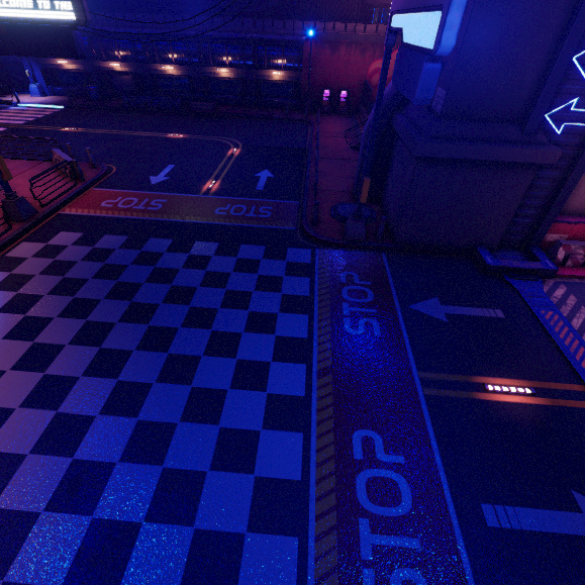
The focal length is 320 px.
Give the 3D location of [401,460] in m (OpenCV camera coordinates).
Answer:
(2.24, 3.44, 6.77)

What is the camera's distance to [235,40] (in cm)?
2750

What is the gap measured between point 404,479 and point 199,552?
3.94m

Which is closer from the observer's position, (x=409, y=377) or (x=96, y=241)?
(x=409, y=377)

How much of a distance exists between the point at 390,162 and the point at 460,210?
423 centimetres

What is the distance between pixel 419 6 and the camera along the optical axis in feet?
19.8

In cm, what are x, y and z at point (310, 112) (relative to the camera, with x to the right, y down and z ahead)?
(171, -1695, 2995)

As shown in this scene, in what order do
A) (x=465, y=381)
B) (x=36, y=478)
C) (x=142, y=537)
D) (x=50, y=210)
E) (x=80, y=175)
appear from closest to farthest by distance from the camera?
1. (x=142, y=537)
2. (x=36, y=478)
3. (x=465, y=381)
4. (x=50, y=210)
5. (x=80, y=175)

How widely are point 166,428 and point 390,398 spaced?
203 inches

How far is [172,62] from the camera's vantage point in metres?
31.4

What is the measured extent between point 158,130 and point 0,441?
23630 millimetres

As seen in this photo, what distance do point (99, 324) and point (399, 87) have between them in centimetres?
982

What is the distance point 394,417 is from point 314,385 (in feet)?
6.39

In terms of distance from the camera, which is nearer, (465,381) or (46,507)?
(46,507)

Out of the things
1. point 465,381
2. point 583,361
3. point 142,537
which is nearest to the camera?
point 142,537

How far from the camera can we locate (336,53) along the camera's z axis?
1085 inches

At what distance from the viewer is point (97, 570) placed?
5.29 meters

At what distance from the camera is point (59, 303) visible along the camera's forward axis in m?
9.79

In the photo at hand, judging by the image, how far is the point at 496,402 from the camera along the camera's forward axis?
786 cm

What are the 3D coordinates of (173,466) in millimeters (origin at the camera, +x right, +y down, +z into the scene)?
(-2364, 3432, 6494)

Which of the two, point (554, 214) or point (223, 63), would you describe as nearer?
point (554, 214)

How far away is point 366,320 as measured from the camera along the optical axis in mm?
9765

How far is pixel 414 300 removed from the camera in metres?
10.6
